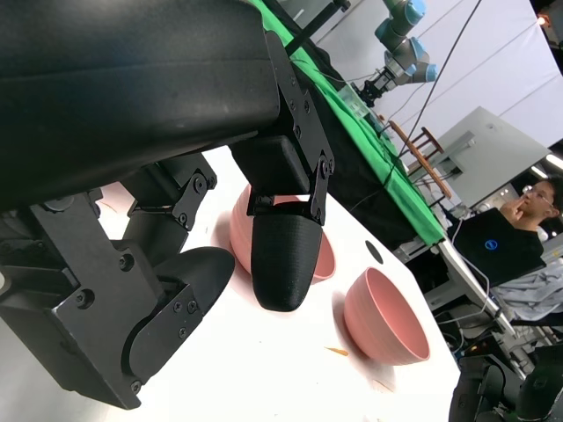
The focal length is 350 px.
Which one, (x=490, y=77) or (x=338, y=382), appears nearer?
(x=338, y=382)

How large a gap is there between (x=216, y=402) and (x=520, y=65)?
264.7 cm

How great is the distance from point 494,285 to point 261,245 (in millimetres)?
1716

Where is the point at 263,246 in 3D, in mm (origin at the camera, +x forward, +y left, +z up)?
(139, 9, -14)

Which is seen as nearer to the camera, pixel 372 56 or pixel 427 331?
pixel 427 331

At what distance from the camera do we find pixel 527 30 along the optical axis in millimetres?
2036

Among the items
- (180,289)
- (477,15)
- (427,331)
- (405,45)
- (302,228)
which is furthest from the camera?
(477,15)

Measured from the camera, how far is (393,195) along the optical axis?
109.7 cm

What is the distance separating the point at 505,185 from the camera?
1.46 metres

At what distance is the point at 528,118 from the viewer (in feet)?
7.62

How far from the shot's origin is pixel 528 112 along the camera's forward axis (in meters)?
2.30

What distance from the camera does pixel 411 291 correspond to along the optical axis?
2.514 ft

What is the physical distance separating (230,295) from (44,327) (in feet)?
0.72

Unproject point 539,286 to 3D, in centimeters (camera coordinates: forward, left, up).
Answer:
(155.2, -114.0, -33.8)

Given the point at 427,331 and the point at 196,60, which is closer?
the point at 196,60

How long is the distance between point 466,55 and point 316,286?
7.344 feet

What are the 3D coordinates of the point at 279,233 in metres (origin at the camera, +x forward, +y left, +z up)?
(0.136, 0.003, -0.009)

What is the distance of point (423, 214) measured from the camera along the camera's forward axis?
44.87 inches

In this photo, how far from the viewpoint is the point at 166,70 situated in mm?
63

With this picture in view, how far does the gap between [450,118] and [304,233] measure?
250.0 cm

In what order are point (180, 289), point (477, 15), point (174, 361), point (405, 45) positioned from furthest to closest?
point (477, 15)
point (405, 45)
point (174, 361)
point (180, 289)

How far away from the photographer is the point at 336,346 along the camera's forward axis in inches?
14.46

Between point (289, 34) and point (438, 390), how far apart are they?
93.0 cm
